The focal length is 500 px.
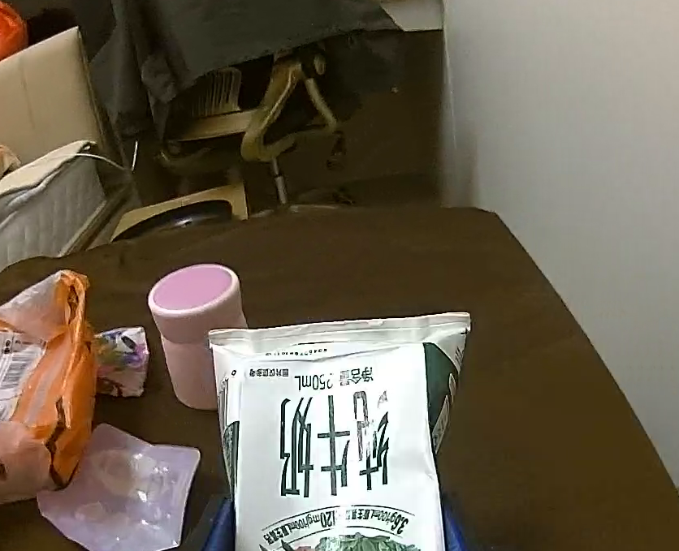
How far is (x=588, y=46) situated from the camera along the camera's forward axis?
21.37 inches

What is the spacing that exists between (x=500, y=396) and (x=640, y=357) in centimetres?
39.4

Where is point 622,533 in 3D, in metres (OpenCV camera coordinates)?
(0.129, 0.108, 0.177)

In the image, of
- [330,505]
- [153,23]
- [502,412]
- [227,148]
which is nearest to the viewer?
[330,505]

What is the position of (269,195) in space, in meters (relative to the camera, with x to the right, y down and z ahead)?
(-0.208, -0.246, 1.497)

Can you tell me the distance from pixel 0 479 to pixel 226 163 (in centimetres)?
142.0

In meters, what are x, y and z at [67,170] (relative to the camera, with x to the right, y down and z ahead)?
(-0.622, -0.273, 1.038)

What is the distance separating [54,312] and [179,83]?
2.644ft

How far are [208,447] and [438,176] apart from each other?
4.907 ft

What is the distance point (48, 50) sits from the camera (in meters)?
1.102

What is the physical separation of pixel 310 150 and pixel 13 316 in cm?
123.9

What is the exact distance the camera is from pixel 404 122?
162.0 cm

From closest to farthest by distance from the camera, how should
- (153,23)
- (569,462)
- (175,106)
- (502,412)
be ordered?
1. (569,462)
2. (502,412)
3. (153,23)
4. (175,106)

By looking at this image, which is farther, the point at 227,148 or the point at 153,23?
the point at 227,148

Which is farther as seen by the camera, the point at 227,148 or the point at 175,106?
the point at 227,148

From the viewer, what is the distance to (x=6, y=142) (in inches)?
46.87

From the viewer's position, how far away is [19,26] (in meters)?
1.226

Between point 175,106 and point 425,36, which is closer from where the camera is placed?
point 175,106

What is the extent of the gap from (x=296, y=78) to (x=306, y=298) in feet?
2.645

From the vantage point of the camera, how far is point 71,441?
21.4 centimetres

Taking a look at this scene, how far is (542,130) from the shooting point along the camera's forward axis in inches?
30.01

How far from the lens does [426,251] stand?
0.411 m

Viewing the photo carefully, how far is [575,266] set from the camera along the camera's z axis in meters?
0.713
